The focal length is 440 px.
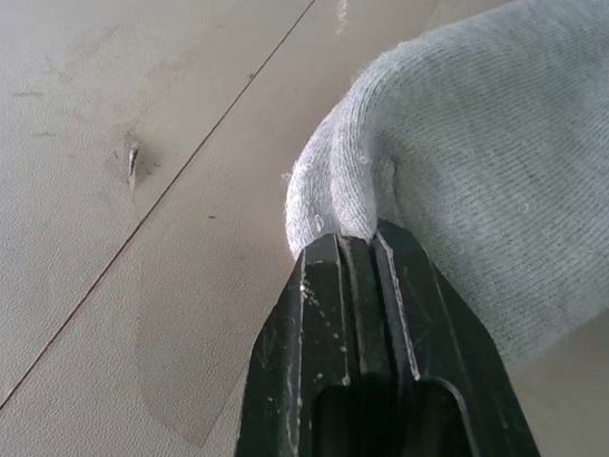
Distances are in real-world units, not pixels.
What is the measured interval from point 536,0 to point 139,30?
0.126 meters

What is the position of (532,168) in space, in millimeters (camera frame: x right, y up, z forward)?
(54, 14, 102)

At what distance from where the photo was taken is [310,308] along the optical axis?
2.51 inches

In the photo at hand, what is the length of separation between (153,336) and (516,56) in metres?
0.115

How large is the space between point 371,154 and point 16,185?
9.6 cm

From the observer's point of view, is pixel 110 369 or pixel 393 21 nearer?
pixel 110 369

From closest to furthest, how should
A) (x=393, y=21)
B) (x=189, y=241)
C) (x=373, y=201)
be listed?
(x=373, y=201)
(x=189, y=241)
(x=393, y=21)

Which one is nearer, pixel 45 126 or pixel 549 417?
pixel 549 417

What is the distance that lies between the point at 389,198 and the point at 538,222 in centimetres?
3.5

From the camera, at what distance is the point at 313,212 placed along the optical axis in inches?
3.95

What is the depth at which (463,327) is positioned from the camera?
0.203ft

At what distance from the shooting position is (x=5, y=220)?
11.4 cm

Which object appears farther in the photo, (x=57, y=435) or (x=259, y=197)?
(x=259, y=197)

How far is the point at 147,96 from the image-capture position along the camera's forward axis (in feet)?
0.441

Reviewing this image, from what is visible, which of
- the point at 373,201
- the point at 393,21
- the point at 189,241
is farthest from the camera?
the point at 393,21

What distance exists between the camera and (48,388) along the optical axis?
0.325ft

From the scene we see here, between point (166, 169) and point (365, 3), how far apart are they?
94mm

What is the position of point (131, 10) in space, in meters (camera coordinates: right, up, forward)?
(-0.059, 0.074, 0.148)

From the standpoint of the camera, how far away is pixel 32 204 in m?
0.117

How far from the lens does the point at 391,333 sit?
6.2 cm

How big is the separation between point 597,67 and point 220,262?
0.383 ft

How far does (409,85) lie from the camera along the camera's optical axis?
9.9cm

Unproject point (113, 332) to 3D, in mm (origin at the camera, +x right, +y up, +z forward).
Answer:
(-46, -25, 105)
